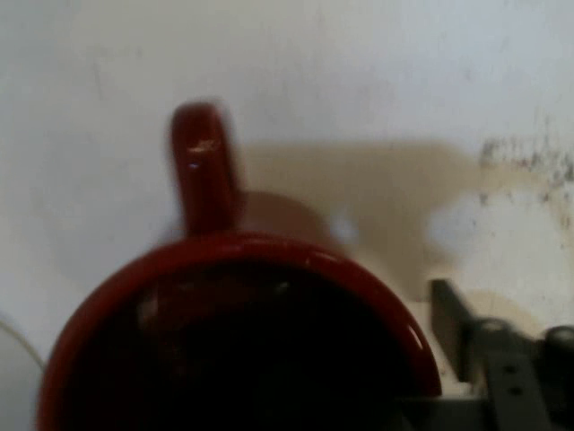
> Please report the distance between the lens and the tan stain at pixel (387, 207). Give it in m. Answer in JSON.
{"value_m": 0.208}
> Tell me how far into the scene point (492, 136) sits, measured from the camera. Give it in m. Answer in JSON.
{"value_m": 0.197}
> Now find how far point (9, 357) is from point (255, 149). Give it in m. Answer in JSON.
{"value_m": 0.146}
